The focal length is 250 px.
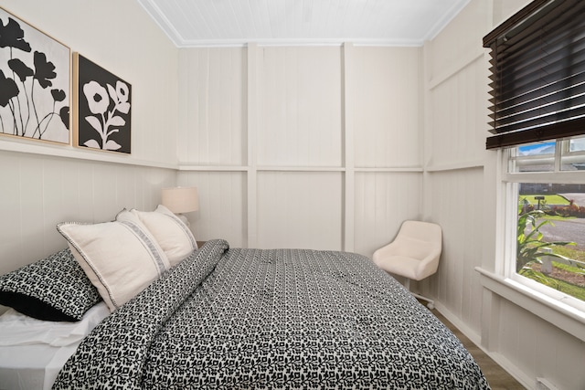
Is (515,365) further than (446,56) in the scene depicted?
No

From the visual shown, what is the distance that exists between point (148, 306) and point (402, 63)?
326 cm

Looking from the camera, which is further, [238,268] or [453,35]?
[453,35]

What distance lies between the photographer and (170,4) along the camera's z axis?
230 cm

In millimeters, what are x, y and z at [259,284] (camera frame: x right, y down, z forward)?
(-189, 507, 1432)

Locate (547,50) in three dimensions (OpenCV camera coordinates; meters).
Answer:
(1.47, -0.83, 1.45)

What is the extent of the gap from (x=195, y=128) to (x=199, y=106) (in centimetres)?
26

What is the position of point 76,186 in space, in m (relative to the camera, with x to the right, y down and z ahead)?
(-1.37, -0.05, 1.60)

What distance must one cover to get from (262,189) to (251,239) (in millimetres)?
590

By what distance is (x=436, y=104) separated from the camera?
8.67 feet

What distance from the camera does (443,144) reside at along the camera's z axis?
2.53m

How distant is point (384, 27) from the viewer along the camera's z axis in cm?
262

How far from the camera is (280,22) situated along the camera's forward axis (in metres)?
2.53

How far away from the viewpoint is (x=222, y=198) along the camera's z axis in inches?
116

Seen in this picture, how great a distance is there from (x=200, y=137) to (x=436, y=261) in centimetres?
283

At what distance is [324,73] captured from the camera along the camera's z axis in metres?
2.89

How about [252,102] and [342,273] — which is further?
[252,102]

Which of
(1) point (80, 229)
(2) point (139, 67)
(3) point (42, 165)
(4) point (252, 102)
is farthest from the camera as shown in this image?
(4) point (252, 102)

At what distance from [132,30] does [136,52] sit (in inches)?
6.5

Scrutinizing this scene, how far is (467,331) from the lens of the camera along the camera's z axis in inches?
84.7

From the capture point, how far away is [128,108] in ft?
6.77

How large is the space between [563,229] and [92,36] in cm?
323

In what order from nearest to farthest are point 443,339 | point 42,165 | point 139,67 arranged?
point 443,339
point 42,165
point 139,67
